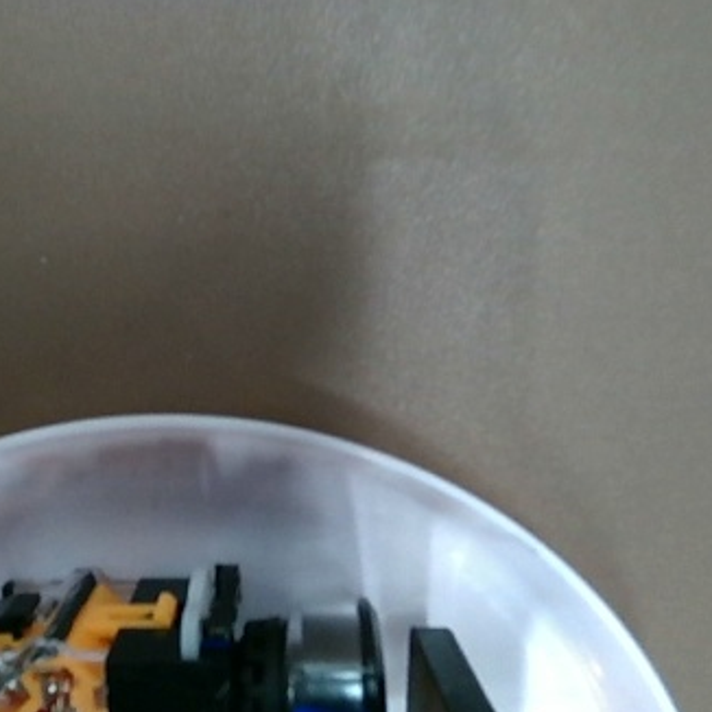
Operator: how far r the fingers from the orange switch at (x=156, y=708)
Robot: Approx. 4.0 centimeters
